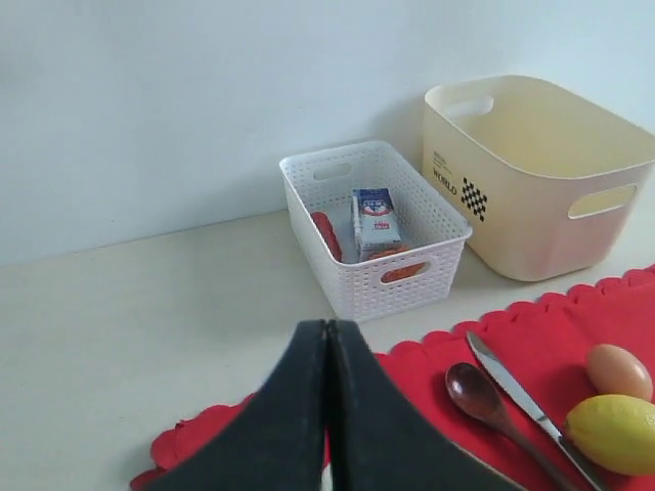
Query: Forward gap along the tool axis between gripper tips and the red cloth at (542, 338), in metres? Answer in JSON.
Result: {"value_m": 0.316}
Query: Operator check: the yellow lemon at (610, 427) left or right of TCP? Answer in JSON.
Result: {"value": "right"}
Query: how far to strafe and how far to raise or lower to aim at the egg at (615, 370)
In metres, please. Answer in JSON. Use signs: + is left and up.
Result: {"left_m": -0.236, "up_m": -0.188}
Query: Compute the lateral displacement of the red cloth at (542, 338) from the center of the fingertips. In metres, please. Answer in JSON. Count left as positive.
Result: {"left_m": -0.206}
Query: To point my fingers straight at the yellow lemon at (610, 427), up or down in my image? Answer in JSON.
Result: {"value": "down"}
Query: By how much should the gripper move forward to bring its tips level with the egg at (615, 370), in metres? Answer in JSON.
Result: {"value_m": 0.247}
